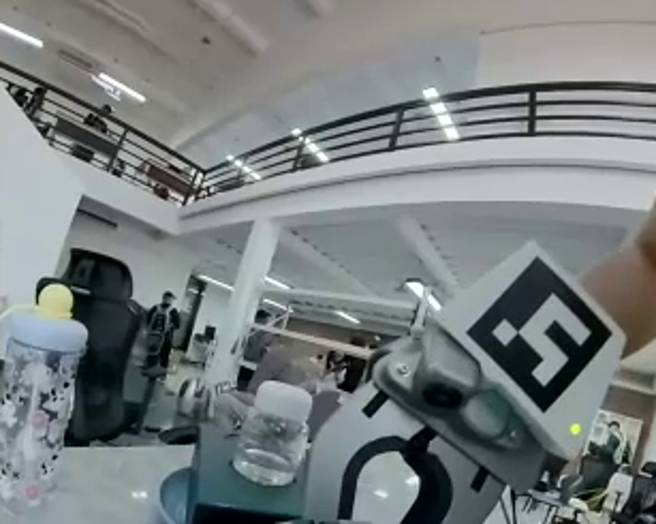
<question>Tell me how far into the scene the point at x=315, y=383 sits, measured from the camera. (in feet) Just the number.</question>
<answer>6.9</answer>
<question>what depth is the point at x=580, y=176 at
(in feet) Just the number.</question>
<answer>6.5</answer>
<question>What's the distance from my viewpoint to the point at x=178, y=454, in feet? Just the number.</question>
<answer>1.6</answer>
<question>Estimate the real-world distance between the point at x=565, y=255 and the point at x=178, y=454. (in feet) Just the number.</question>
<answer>12.7</answer>
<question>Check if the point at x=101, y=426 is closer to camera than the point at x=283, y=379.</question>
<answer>Yes</answer>
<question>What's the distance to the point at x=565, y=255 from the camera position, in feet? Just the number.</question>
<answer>10.3</answer>
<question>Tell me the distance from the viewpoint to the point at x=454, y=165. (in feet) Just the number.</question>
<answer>8.4</answer>
